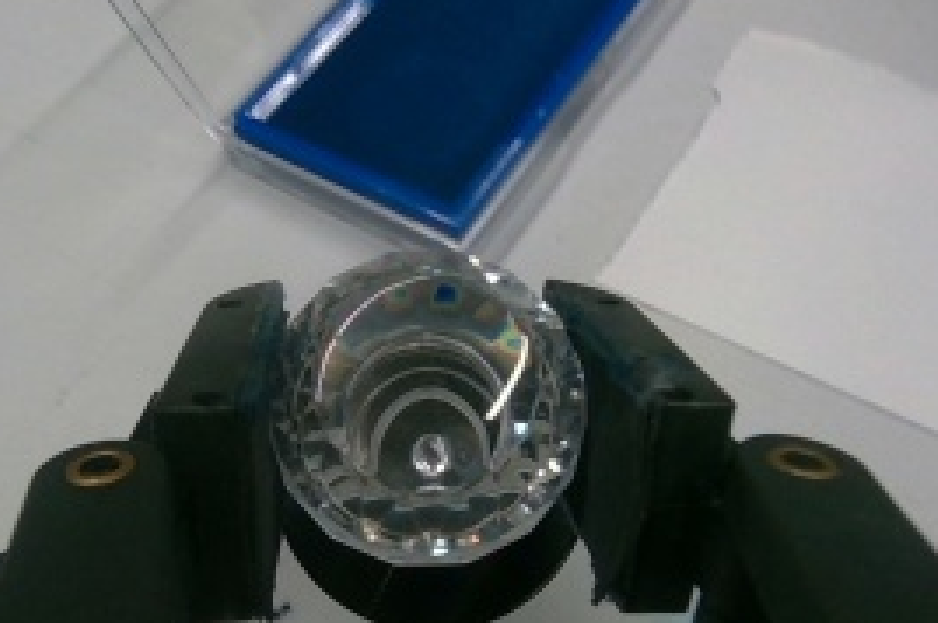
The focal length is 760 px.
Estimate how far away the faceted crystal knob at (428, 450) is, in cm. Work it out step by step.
Physical span ≈ 4.0 cm
Opposite edges: (428, 253), (428, 561)
Span in the image = 561 − 253 = 308 px
Distance = focal length × physical span ÷ span in the image = 760 × 4.0 ÷ 308 = 9.9 cm
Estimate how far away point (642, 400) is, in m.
0.081
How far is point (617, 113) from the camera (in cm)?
23.0
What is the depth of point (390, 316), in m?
0.098
